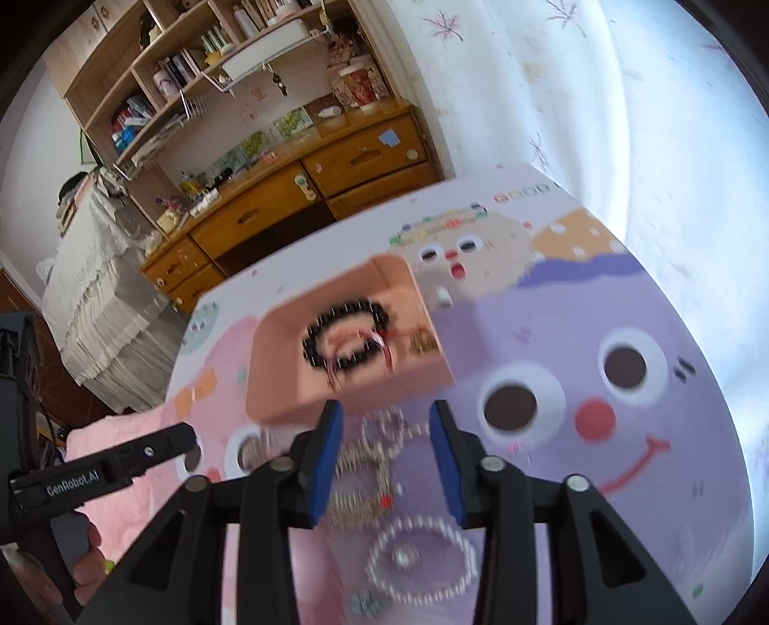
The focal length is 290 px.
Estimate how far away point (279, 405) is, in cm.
26.6
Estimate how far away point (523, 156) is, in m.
0.380
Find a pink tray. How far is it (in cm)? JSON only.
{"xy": [287, 391], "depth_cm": 28.0}
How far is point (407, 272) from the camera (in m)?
0.269
